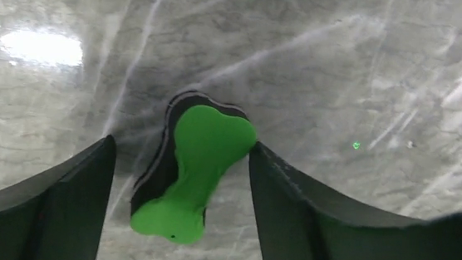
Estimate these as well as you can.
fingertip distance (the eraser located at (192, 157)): 1.5 centimetres
